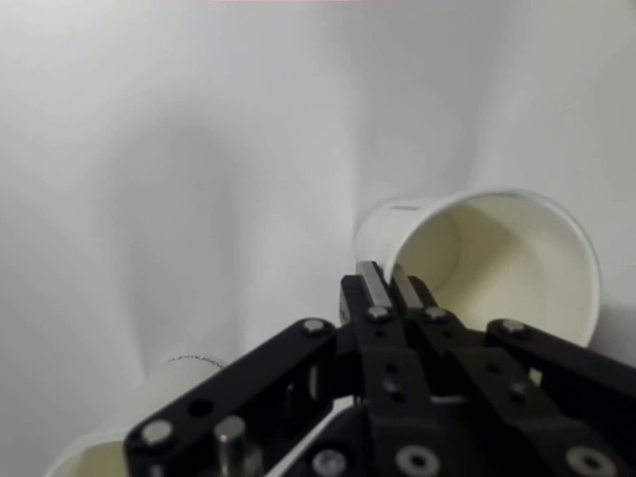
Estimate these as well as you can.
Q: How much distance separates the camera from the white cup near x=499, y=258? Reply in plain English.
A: Close to 21.7 cm.
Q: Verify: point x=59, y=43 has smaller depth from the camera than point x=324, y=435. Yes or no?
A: No.
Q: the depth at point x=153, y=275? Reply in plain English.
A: Point x=153, y=275 sits about 26.0 cm away.
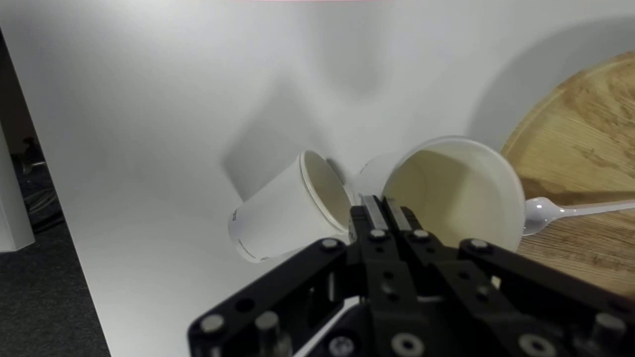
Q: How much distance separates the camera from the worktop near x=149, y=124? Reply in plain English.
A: Close to 34.2 cm.
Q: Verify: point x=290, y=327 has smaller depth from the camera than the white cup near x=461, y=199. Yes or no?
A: Yes.
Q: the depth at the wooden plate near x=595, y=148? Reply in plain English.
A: The wooden plate near x=595, y=148 sits about 32.3 cm away.
